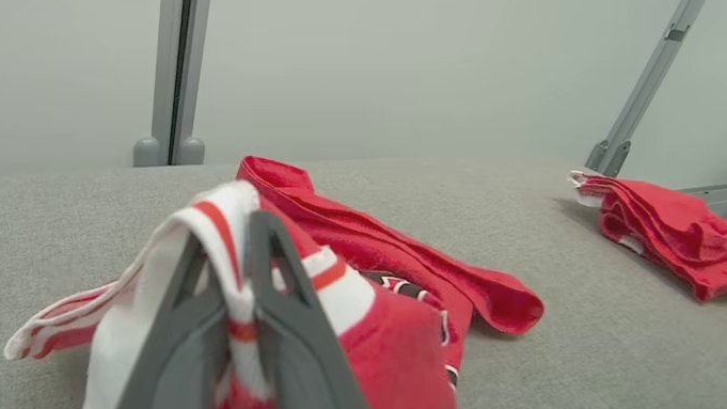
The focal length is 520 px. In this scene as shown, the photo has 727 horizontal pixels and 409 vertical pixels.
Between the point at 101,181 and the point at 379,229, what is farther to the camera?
the point at 101,181

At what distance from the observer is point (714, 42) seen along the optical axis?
1275 mm

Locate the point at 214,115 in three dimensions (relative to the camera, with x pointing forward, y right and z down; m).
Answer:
(0.792, -0.231, -0.139)

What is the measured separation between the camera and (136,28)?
65.7 centimetres

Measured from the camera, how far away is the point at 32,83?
0.620m

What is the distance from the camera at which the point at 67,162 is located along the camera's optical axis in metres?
0.687

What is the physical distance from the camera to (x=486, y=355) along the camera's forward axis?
13.78 inches

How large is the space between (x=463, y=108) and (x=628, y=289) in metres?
0.628

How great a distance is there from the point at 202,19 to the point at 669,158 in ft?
4.110

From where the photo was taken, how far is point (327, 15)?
31.16 inches

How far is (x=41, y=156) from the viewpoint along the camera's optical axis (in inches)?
26.73

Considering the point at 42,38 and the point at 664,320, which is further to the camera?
the point at 42,38

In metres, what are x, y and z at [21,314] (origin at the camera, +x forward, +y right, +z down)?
(0.264, -0.190, 0.063)

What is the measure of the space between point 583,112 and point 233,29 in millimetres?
813

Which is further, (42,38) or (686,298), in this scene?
(42,38)

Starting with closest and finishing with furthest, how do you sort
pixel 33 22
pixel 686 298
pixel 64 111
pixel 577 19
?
pixel 686 298
pixel 33 22
pixel 64 111
pixel 577 19

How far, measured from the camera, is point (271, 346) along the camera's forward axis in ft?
0.246

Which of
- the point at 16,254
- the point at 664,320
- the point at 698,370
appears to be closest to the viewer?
the point at 16,254

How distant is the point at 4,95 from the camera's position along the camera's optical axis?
609 mm

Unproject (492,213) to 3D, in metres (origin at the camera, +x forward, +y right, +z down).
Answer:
(0.530, 0.118, 0.007)

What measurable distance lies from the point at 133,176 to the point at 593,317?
0.380 meters

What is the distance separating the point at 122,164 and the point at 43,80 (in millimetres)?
176

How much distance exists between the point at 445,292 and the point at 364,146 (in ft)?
2.210
